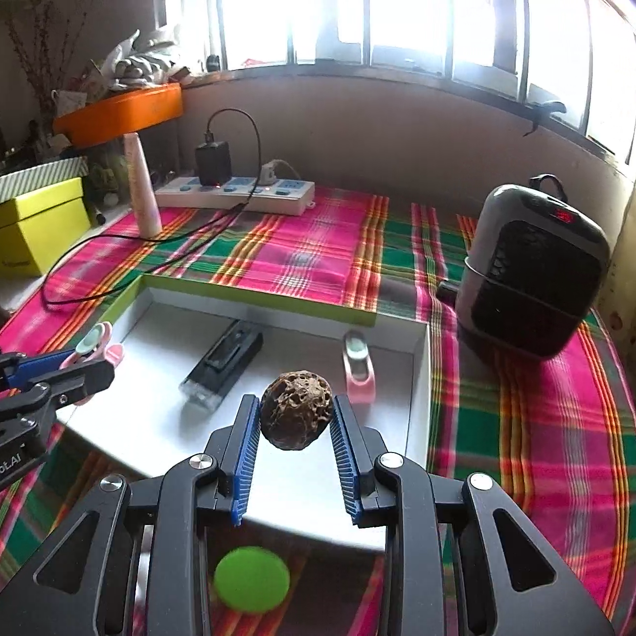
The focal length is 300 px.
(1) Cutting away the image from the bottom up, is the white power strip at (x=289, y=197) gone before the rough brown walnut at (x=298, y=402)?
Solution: no
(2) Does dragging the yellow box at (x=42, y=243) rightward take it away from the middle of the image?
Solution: no
